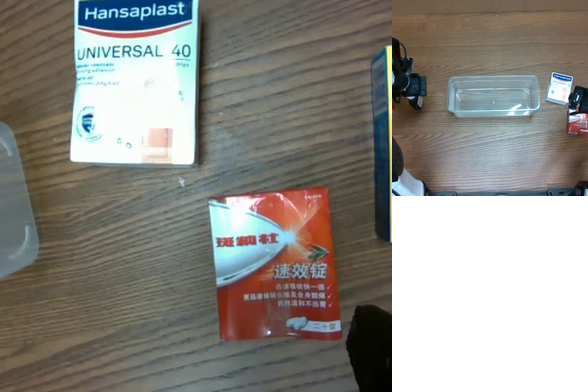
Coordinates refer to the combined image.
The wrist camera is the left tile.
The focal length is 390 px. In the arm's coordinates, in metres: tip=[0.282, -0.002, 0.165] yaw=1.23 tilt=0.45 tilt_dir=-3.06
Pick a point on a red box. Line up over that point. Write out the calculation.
Red box: at (276, 264)
Where the gripper would land: (206, 237)
Offset right in the picture ~ 0.041 m
Offset up in the picture ~ -0.014 m
Picture right, in the arm's axes = (cos(yaw), sin(yaw)) = (cos(1.23), sin(1.23)) = (0.334, 0.942)
Picture up, in the arm's axes = (-sin(yaw), cos(yaw)) = (-0.942, 0.334)
Move = offset right * picture right + offset up * picture up = 0.041 * (0.334, 0.942) + (-0.014) * (-0.942, 0.334) = (0.027, 0.034) m
Target = tip + move = (0.282, -0.002) + (0.027, 0.034) = (0.309, 0.032) m
Distance to move = sqrt(0.027**2 + 0.034**2) = 0.043 m
Lined up before the move (within 0.02 m)? 0.043 >= 0.02, so no
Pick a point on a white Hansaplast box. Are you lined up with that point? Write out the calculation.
White Hansaplast box: at (135, 75)
Where the gripper would land: (206, 237)
Offset right in the picture ~ -0.042 m
Offset up in the picture ~ 0.099 m
Picture right, in the arm's axes = (cos(yaw), sin(yaw)) = (cos(1.23), sin(1.23)) = (0.334, 0.942)
Picture up, in the arm's axes = (-sin(yaw), cos(yaw)) = (-0.942, 0.334)
Move = offset right * picture right + offset up * picture up = -0.042 * (0.334, 0.942) + 0.099 * (-0.942, 0.334) = (-0.107, -0.006) m
Target = tip + move = (0.282, -0.002) + (-0.107, -0.006) = (0.175, -0.008) m
Distance to move = sqrt((-0.107)**2 + (-0.006)**2) = 0.107 m
Lined up (within 0.02 m)? 0.107 >= 0.02, so no
